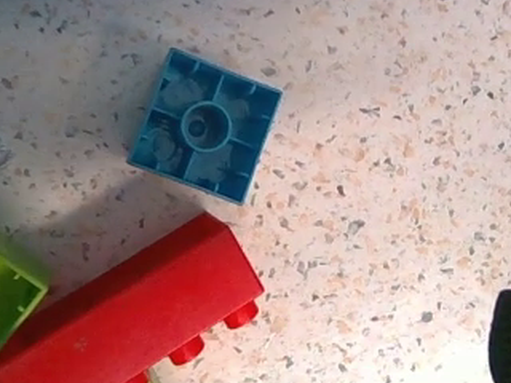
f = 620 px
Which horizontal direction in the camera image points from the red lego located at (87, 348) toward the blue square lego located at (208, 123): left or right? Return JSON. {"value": "right"}
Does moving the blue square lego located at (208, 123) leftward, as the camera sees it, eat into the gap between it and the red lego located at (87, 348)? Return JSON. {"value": "yes"}
